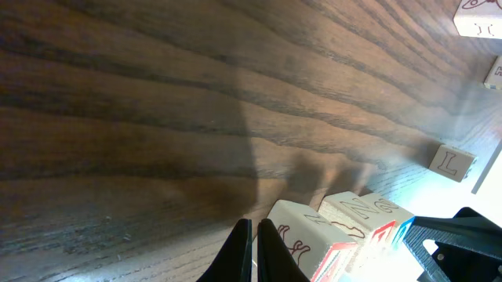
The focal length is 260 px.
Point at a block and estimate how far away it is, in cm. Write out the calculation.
Position in the image: (453, 160)
Opposite edges: (447, 176), (460, 148)
Apparent size = sqrt((460 - 447)^2 + (176 - 148)^2) = 31 px
Physical size ≈ 3.0 cm
Distance = focal length * physical size / apparent size = 260 * 3.0 / 31 = 25.2 cm
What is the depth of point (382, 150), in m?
0.168
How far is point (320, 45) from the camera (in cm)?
8.9
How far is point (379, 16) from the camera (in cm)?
10.5
